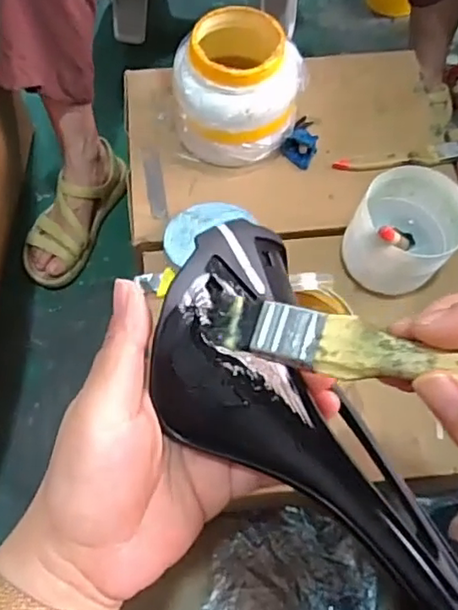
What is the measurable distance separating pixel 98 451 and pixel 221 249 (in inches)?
4.33

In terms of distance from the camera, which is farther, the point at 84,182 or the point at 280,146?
the point at 84,182

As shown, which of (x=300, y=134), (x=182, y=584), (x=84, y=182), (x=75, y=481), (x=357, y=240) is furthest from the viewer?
(x=84, y=182)

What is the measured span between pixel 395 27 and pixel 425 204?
66.6 cm

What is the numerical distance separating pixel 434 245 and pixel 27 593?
49.8 centimetres

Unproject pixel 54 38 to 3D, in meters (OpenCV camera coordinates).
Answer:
(-0.202, -0.310, 0.655)

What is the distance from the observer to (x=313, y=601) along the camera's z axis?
727mm

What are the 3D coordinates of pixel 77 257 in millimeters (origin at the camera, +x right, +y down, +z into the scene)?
(-217, -68, 835)

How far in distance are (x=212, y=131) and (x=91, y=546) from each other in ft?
1.471

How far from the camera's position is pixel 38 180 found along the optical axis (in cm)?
91.1

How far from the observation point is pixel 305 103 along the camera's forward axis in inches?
27.19

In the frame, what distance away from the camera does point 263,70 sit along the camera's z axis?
553mm

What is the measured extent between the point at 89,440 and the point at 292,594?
575mm

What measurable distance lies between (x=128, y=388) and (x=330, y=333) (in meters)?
0.085

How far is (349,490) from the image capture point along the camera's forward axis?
0.296 metres

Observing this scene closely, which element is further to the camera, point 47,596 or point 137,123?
point 137,123

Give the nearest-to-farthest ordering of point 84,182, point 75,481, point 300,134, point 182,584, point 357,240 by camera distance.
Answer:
1. point 75,481
2. point 357,240
3. point 300,134
4. point 182,584
5. point 84,182

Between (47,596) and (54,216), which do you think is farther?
(54,216)

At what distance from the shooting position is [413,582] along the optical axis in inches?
11.36

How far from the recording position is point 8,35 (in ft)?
1.975

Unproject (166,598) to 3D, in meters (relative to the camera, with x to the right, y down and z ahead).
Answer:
(-0.074, 0.335, 0.714)

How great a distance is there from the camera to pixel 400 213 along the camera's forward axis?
0.616 metres

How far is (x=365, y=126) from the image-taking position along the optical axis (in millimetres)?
690
